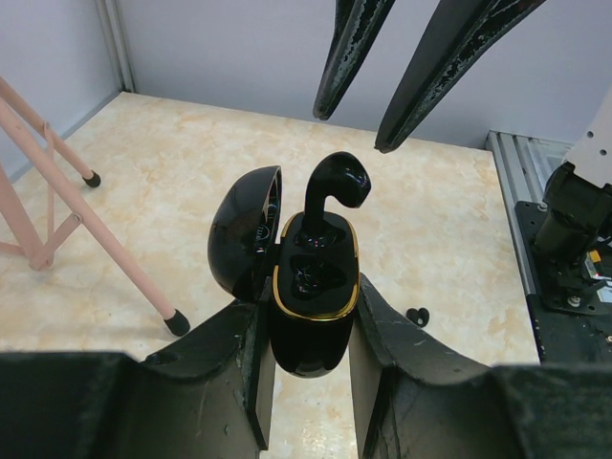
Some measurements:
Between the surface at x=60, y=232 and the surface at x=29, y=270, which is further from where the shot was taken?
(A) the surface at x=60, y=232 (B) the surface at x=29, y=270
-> B
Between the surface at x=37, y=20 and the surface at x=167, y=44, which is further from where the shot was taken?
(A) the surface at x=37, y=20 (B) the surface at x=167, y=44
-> B
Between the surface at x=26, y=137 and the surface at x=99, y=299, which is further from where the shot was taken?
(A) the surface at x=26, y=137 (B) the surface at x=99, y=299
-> B
